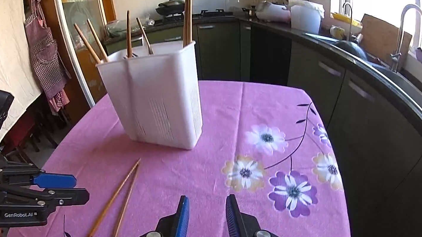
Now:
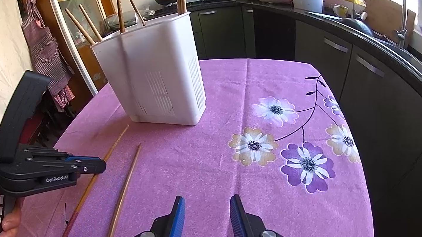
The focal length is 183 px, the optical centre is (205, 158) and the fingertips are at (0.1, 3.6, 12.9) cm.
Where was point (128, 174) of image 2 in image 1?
[127, 192]
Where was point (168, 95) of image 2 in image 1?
[168, 120]
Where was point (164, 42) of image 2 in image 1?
[170, 72]
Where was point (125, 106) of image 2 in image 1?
[125, 125]
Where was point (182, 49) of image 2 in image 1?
[185, 80]
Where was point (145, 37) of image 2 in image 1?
[151, 65]
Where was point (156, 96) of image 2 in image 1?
[157, 120]
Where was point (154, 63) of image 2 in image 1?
[157, 90]
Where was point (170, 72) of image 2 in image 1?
[173, 100]
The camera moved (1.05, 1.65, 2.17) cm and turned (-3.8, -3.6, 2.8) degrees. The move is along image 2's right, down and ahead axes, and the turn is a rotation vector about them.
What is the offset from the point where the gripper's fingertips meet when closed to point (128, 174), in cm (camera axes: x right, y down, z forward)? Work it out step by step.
In image 1: (127, 192)
Lens distortion: small
Corrected for the turn = (127, 192) rotated by (3.8, 3.6, -2.8) degrees = (142, 182)
Shift in x = 142 - 128 = 14 px
Pixels from centre = 142 - 205 = -63 px
Depth = (focal length * move right - pixels from centre * move ahead) / shift = (183 * 1.05 - (-63) * 2.17) / 14 = (192.15 - (-136.71)) / 14 = 328.86 / 14 = 23.5 cm
Right of the camera ≈ -10.6 cm
Down from the camera ≈ 2.2 cm
From the fingertips = (right, down, depth) - fingertips = (-10.6, 2.2, 23.5) - (0.1, 3.6, 12.9) = (-10.7, -1.4, 10.6) cm
Between the fingers? no
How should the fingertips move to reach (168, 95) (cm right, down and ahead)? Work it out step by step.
In image 1: (168, 120)
Lens distortion: too large to triangulate
Estimated depth ≈ 22.9 cm
Right of the camera ≈ -4.9 cm
Down from the camera ≈ -8.3 cm
From the fingertips = (right, down, depth) - fingertips = (-4.9, -8.3, 22.9) - (0.1, 3.6, 12.9) = (-5.0, -11.9, 10.0) cm
Between the fingers? no
